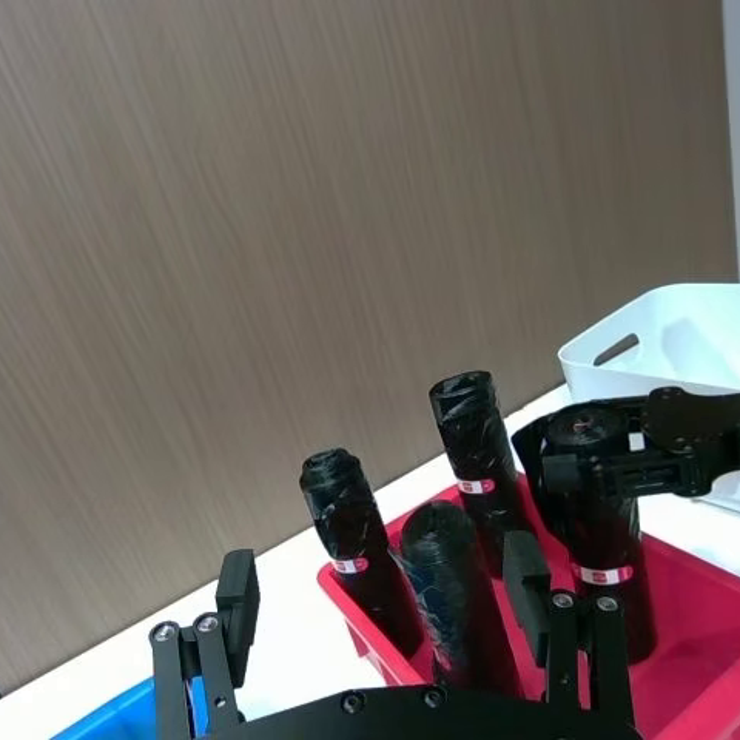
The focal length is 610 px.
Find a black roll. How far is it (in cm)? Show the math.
Pixel: (446, 592)
Edge pixels: (420, 612), (494, 591)
Size in pixels = sqrt((494 - 420)^2 + (612 - 591)^2) = 77 px
Actual size: about 3.9 cm
Distance = focal length * actual size / size in pixels = 610 * 3.9 / 77 = 30.9 cm
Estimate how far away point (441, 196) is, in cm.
62.5
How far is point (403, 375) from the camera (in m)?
0.65
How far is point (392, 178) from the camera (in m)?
0.60
